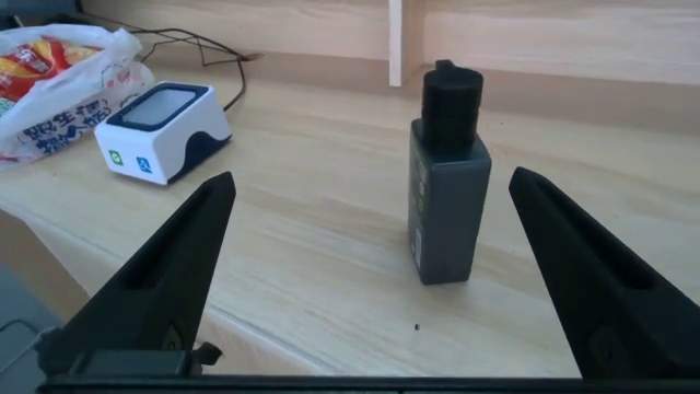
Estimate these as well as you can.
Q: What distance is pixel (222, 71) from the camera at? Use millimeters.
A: 660
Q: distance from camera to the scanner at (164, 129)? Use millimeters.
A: 367
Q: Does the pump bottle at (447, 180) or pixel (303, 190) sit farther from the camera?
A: pixel (303, 190)
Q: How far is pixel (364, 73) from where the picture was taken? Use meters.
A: 0.567
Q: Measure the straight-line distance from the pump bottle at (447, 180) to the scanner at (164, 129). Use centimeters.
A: 30.3
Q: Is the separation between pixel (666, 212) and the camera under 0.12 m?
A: no
